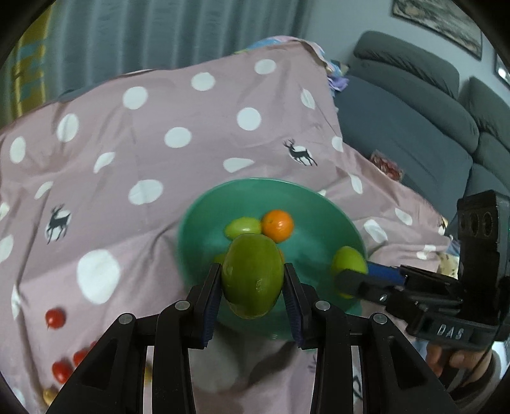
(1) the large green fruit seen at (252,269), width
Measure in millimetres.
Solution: 33
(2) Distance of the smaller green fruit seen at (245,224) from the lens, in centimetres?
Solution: 26.5
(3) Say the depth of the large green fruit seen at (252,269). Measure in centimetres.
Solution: 9.7
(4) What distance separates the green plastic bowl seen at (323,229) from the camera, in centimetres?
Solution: 26.7
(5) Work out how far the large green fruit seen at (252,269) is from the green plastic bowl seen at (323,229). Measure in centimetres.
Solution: 19.7
